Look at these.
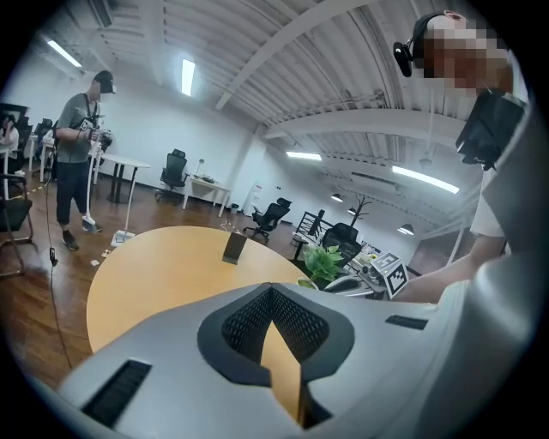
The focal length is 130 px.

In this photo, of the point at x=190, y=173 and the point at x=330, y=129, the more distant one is the point at x=190, y=173.
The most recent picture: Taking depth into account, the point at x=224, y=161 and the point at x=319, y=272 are 4.03 m apart.
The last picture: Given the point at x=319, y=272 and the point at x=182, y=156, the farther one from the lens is the point at x=182, y=156.
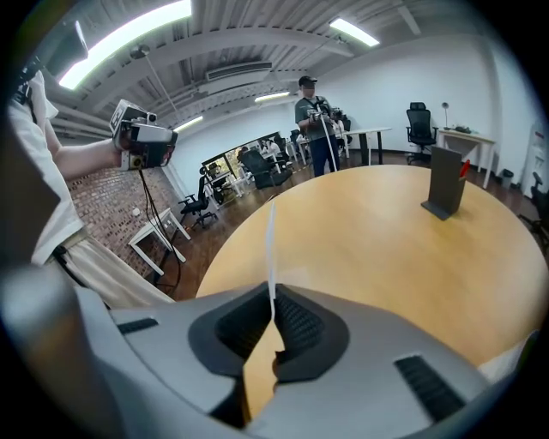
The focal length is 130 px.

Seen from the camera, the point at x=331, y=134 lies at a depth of 1.43 m.
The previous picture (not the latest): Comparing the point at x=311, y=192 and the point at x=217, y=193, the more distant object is the point at x=311, y=192.
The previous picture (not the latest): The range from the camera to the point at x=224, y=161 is 3.64 m.
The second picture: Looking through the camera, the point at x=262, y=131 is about 4.80 m away.
